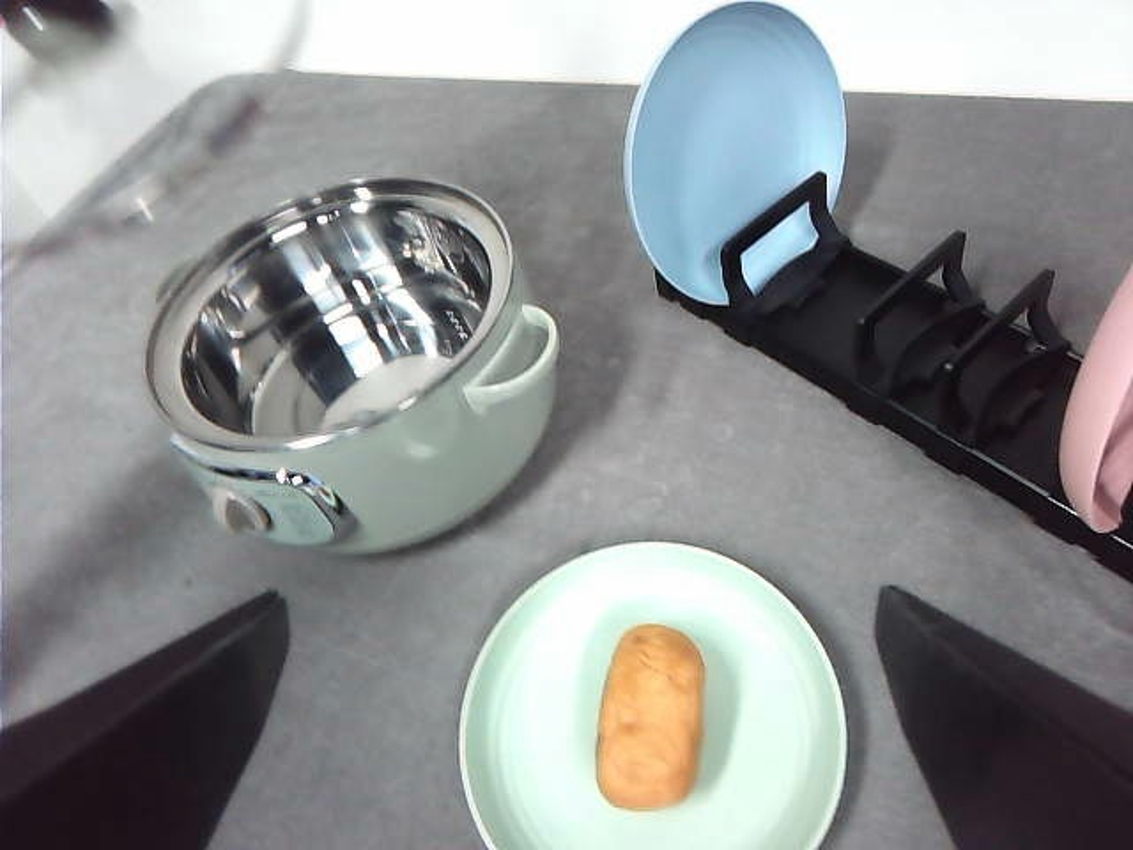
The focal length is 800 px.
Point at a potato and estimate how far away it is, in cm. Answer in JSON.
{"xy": [650, 718], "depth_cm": 39.0}
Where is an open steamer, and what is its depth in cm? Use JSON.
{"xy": [434, 464], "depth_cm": 46.6}
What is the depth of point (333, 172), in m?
0.841
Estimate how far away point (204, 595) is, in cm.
54.5
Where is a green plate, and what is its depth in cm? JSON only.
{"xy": [533, 746], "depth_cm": 43.8}
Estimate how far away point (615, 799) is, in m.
0.385
